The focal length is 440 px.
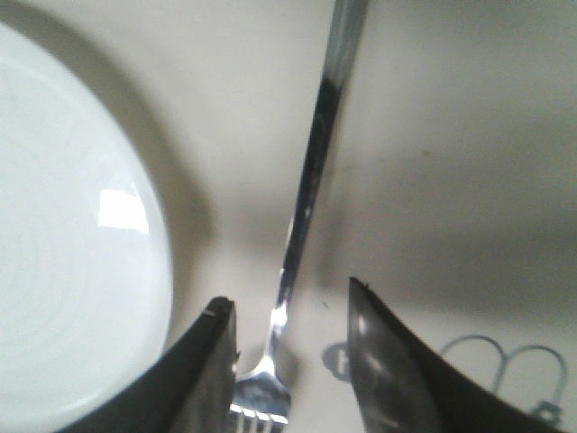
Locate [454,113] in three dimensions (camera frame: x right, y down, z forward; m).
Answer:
(0.056, -0.031, 0.149)

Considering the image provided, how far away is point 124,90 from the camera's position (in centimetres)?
15.8

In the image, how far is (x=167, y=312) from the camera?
0.512 ft

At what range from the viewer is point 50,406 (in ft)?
0.62

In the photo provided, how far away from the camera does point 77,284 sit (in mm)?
177

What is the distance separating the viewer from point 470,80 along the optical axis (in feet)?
0.48

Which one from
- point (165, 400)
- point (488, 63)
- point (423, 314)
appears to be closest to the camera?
point (165, 400)

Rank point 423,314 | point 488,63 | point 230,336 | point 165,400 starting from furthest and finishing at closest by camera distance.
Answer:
1. point 423,314
2. point 488,63
3. point 230,336
4. point 165,400

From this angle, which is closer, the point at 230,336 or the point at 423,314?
the point at 230,336

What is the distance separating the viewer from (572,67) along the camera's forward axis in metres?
0.14

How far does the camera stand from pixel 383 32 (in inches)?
5.71

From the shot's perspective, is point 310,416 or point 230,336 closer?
point 230,336

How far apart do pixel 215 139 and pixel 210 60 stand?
0.088ft

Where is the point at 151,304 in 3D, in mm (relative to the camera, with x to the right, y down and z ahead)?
(-50, 36, 164)

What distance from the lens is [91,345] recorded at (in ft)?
0.59

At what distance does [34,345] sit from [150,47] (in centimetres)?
13.0

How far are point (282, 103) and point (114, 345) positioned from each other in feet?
0.38

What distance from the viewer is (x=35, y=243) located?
0.17 m

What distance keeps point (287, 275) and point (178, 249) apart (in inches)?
1.69

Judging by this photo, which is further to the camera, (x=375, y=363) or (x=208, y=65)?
(x=208, y=65)

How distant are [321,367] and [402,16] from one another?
0.427 ft

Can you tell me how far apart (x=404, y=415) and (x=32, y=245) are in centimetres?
15.9

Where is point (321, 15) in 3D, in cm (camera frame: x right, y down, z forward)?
(1.2, -6.2, 14.6)
